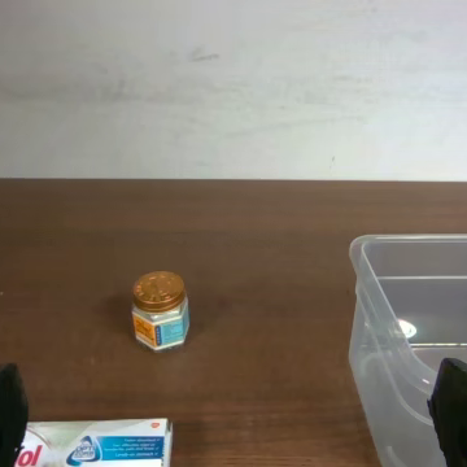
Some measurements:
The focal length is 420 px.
The small gold-lidded jar at [161, 302] measures 4.3 centimeters across.
From one end to the other, the small gold-lidded jar at [161, 302] is roughly 6.1 centimeters.
Relative to the camera, the small gold-lidded jar at [161, 302] sits at a depth of 31.7 centimeters.
